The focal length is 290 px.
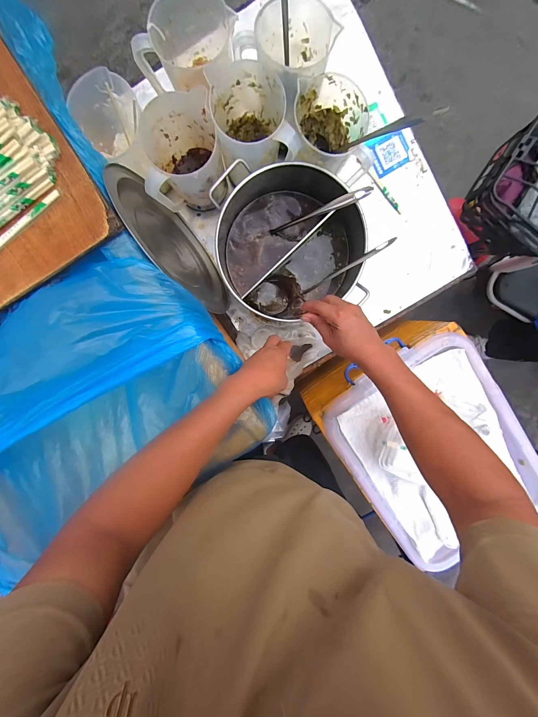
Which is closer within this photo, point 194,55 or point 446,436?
point 446,436

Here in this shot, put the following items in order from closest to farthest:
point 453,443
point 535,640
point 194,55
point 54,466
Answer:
point 535,640 < point 453,443 < point 54,466 < point 194,55

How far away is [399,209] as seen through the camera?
2.408ft

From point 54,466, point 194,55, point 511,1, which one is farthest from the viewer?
point 511,1

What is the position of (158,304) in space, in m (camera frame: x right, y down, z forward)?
(-0.170, -0.083, 0.452)

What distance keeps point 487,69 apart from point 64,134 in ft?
6.08

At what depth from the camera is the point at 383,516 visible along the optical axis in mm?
679

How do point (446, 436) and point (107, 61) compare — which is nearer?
point (446, 436)

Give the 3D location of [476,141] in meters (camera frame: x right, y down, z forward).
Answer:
(1.000, -1.049, 1.419)

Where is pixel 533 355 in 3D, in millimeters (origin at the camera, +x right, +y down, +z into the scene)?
(1051, -14, 1167)

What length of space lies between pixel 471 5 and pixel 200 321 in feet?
6.35

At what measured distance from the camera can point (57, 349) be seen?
0.41m

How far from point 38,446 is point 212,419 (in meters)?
0.37

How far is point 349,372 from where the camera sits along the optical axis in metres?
0.68

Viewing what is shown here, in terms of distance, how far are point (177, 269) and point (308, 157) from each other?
0.33 m

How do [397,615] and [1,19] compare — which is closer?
[397,615]

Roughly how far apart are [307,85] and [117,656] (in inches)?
31.18

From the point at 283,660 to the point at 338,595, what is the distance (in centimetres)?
9.8

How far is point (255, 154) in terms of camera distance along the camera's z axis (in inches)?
22.01

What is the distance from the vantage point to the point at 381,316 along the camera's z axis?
76.9 cm

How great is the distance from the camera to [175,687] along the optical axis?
18.3 centimetres

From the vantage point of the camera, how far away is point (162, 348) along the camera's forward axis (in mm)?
454

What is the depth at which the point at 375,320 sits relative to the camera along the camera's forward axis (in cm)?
77.1
